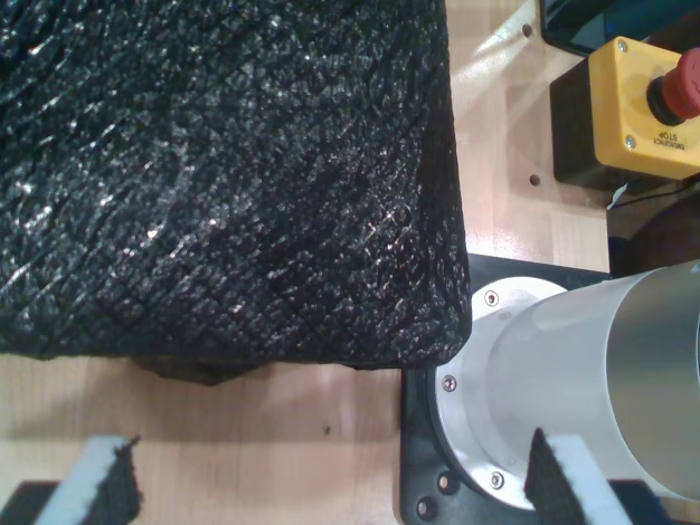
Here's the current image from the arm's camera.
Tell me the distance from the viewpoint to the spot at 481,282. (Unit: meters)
It's roughly 0.379 meters from the lens.
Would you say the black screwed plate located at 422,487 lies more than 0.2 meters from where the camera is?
yes
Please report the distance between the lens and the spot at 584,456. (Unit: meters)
About 0.114 meters from the camera.
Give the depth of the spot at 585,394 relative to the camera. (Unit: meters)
Its depth is about 0.265 meters.
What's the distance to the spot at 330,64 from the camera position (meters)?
The spot at 330,64 sits about 0.264 meters away.
